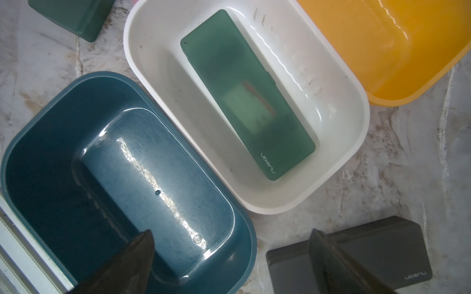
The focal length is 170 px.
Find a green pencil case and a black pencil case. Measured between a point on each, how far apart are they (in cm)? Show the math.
Green pencil case: at (247, 94), depth ≈ 20.4 cm
Black pencil case: at (369, 254), depth ≈ 20.3 cm
Gap in the image plane ≈ 23.9 cm
Depth gap = 20.4 − 20.3 = 0.1 cm
Straight-line distance = √(gap in the image plane² + depth gap²) = √(23.9² + 0.1²) = 23.9 cm
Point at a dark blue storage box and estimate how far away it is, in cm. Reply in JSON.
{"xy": [38, 153], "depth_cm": 17.5}
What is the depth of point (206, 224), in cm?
22.0
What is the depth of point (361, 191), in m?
0.230
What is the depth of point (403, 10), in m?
0.214
